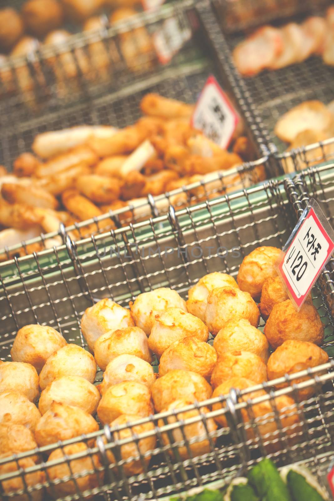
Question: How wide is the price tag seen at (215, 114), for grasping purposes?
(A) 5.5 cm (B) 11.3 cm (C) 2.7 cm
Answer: A

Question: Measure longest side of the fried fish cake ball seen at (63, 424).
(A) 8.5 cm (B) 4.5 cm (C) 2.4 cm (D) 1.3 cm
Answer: B

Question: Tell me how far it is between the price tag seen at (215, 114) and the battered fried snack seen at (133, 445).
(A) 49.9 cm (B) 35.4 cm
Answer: A

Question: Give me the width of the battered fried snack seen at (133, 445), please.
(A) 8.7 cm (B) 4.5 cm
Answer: B

